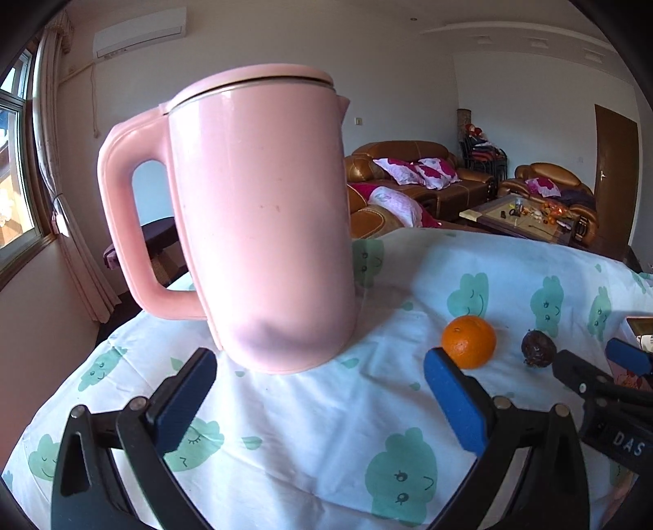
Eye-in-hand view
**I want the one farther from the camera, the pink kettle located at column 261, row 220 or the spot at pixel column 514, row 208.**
the spot at pixel column 514, row 208

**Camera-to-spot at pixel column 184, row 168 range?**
4.7 in

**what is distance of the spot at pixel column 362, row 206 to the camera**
41.1 in

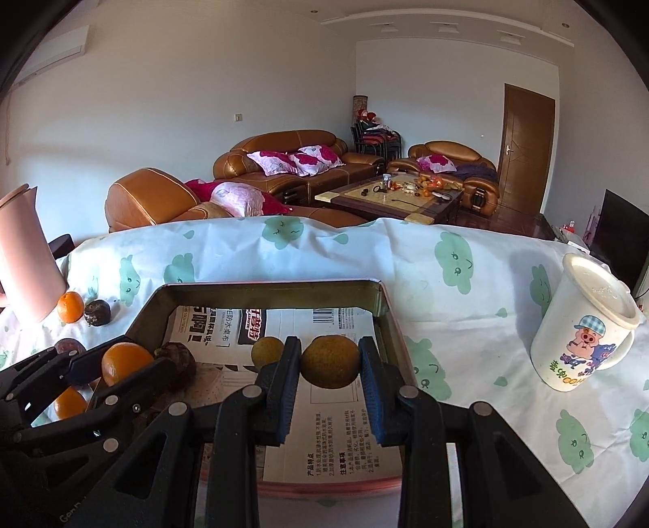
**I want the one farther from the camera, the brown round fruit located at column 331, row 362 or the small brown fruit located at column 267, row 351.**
the small brown fruit

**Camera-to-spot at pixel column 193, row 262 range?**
9.3 in

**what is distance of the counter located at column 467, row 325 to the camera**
8.3 in

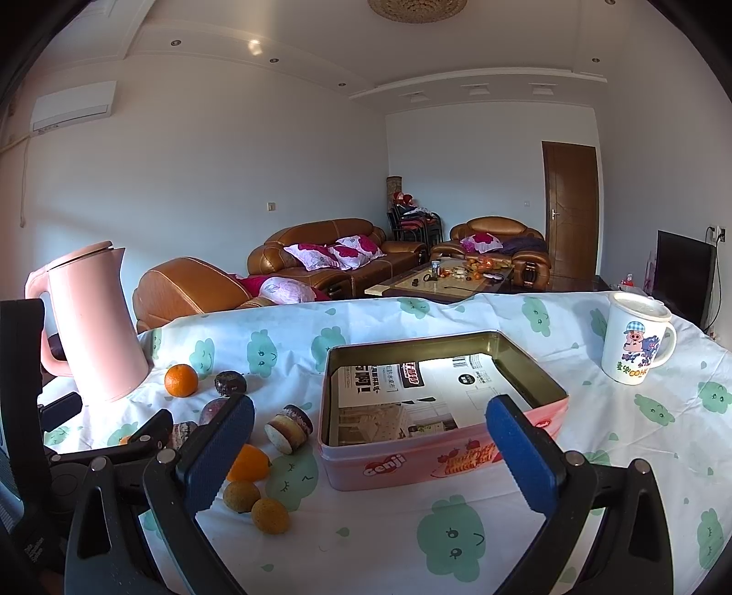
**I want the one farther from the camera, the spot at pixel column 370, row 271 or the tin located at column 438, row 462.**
the spot at pixel column 370, row 271

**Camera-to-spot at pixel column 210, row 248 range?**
87.1 in

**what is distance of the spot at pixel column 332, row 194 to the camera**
135.5 in

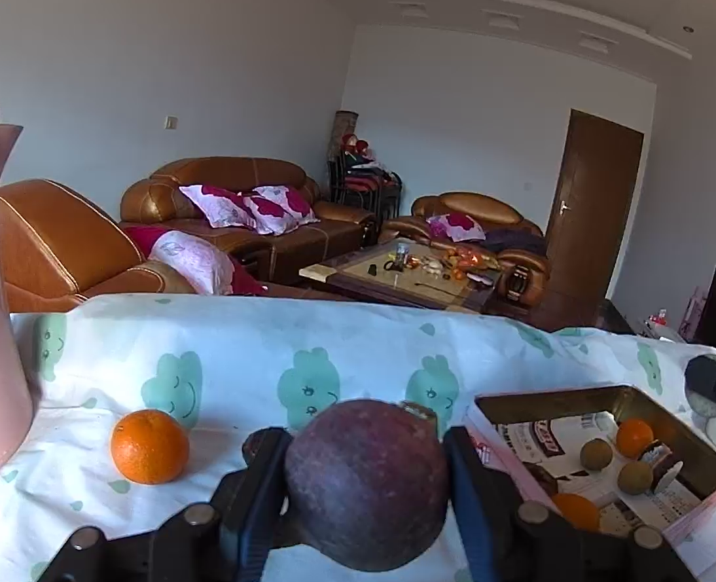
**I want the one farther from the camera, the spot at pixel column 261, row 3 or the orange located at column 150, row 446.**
the spot at pixel column 261, row 3

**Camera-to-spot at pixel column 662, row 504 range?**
8.3 in

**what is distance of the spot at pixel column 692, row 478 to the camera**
8.8 in

